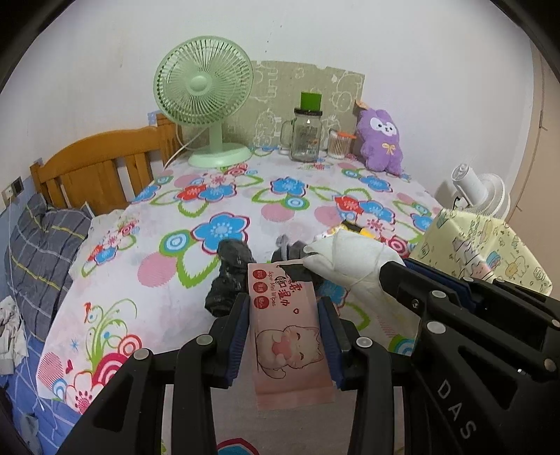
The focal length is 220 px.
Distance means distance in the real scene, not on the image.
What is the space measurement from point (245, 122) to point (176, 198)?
0.37 m

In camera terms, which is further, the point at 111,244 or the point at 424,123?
the point at 424,123

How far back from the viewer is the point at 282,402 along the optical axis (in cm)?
8.4

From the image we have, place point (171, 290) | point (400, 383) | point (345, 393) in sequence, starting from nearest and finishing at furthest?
point (400, 383)
point (345, 393)
point (171, 290)

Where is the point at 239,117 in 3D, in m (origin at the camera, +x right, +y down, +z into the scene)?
(-0.132, -0.389, 0.567)

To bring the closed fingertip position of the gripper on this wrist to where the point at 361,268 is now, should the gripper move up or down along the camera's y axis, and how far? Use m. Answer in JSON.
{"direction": "up", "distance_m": 0.021}

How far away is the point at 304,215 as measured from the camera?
1.115ft

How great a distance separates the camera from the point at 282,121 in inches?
22.98

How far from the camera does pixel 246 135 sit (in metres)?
0.61

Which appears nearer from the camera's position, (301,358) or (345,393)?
(301,358)

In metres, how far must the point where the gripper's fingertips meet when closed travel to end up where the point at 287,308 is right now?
0.01

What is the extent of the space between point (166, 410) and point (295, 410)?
11.5cm

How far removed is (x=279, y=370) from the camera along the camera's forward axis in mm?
94

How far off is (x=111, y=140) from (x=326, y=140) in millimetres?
744

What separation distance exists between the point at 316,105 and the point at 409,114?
386 mm

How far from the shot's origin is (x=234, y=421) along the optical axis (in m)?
0.12

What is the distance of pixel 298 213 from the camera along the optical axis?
34.3cm

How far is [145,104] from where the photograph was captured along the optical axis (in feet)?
1.57

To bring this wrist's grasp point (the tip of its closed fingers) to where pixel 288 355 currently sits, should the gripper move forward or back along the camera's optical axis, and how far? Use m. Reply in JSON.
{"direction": "back", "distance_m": 0.032}

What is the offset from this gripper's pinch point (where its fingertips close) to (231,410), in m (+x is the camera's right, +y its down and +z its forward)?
(-0.041, 0.097, 0.001)

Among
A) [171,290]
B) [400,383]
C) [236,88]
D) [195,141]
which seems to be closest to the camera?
[400,383]

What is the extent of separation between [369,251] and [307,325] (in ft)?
0.19

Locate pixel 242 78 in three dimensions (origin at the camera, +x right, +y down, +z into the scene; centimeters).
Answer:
(-8.1, -33.7, 33.7)

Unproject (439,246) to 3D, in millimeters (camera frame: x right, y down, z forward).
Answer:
(172, 2, 191)

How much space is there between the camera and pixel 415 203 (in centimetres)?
41.7

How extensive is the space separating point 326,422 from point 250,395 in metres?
0.07

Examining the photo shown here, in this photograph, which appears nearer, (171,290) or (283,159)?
(171,290)
